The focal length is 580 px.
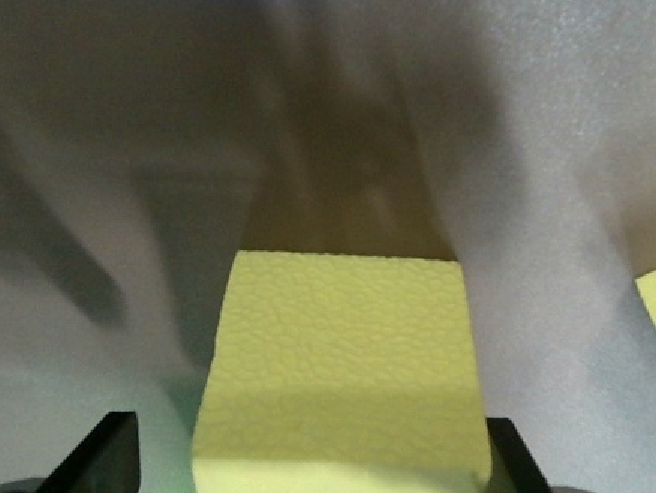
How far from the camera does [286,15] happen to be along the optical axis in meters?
0.113

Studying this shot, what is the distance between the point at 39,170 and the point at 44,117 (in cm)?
1.6

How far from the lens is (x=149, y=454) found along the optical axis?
226 mm

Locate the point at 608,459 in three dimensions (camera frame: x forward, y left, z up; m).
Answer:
(0.211, -0.103, -0.078)

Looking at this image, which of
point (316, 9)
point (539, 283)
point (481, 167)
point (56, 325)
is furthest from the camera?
point (56, 325)

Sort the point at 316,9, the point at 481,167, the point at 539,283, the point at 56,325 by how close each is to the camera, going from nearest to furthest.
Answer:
the point at 316,9
the point at 481,167
the point at 539,283
the point at 56,325

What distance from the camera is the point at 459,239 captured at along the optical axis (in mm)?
147

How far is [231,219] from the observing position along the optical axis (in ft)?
0.484

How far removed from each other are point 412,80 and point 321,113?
0.069 feet

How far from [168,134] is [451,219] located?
70 mm

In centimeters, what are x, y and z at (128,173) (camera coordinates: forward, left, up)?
(14.0, 4.8, 1.8)

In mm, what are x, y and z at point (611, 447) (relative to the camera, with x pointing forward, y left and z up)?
(206, -102, -72)

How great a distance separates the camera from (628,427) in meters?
0.198

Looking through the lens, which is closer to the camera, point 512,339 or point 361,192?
point 361,192

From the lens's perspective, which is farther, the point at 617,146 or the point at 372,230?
the point at 372,230

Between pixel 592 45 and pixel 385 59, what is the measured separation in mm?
41

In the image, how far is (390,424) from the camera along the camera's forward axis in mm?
114

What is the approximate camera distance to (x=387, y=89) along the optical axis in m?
0.121

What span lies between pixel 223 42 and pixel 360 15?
28 millimetres

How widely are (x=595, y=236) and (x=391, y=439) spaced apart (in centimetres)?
7.5

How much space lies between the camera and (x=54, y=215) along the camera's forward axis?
0.150 metres

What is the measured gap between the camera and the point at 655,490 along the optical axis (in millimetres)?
224

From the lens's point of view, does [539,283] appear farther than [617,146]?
Yes
